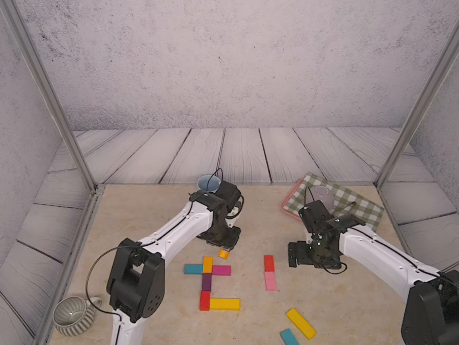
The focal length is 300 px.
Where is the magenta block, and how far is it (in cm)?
(218, 270), 98.4 cm
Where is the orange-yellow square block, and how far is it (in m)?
(207, 259), 1.005 m
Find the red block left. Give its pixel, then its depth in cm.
(204, 295), 93.3 cm
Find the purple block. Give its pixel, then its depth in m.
(206, 277), 0.962 m
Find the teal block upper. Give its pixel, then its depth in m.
(189, 268), 0.981 m
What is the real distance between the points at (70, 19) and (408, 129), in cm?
110.4
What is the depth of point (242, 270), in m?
0.989
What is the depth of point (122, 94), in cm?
98.1
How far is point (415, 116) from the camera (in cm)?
101.4
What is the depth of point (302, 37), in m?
0.858
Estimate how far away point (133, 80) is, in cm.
94.6
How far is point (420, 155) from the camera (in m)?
1.029
